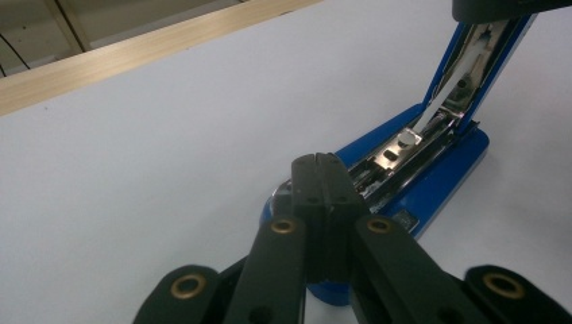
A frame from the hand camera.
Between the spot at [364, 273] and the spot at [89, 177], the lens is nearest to the spot at [364, 273].
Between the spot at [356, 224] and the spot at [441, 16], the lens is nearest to the spot at [356, 224].
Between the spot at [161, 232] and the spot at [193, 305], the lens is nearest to the spot at [193, 305].
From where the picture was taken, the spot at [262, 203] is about 14.7 cm away.
